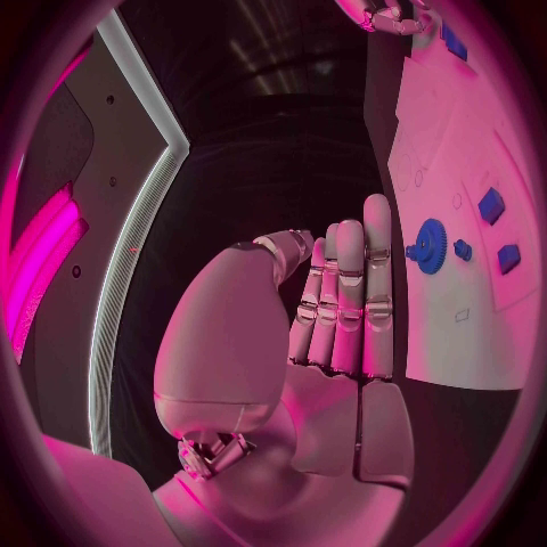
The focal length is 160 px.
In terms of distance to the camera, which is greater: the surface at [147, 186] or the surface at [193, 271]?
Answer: The surface at [147, 186].
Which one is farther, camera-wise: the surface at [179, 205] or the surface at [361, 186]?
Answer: The surface at [179, 205].
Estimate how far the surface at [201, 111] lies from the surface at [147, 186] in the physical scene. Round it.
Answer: 0.85 m.
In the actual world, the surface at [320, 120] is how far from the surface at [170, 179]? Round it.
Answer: 1.53 m.
